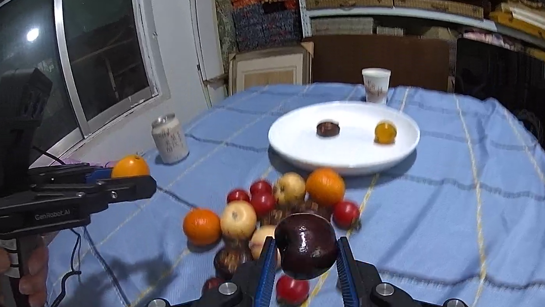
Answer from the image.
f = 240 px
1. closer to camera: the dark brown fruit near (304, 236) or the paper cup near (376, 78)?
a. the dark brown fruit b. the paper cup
a
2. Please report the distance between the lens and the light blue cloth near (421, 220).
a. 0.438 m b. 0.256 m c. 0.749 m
b
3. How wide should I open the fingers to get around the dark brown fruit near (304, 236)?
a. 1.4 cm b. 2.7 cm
b
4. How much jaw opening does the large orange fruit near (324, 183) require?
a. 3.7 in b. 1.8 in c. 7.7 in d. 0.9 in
b
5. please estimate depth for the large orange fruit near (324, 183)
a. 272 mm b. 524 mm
a
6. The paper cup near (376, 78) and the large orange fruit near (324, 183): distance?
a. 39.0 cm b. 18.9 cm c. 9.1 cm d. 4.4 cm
a
